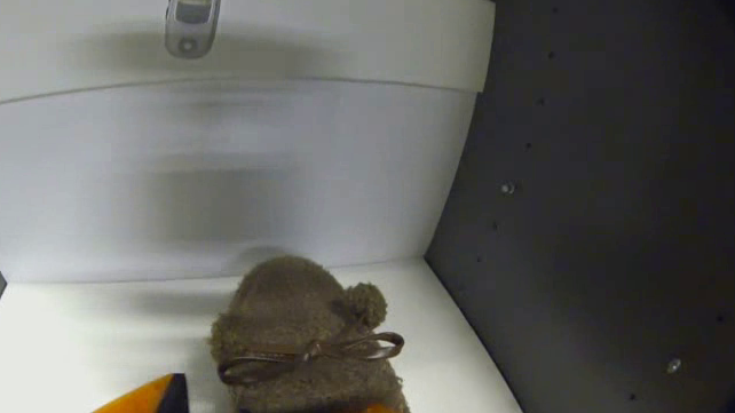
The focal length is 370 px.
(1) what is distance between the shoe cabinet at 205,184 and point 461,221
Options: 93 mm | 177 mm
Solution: 177 mm
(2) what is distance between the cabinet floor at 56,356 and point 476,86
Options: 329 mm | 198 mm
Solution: 329 mm
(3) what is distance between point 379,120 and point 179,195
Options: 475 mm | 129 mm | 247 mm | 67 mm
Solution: 129 mm
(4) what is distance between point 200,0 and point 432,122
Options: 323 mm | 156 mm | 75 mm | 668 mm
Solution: 156 mm
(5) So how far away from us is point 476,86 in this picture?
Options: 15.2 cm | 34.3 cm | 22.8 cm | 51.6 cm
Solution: 22.8 cm
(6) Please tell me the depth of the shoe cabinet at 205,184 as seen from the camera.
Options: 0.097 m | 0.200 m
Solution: 0.200 m
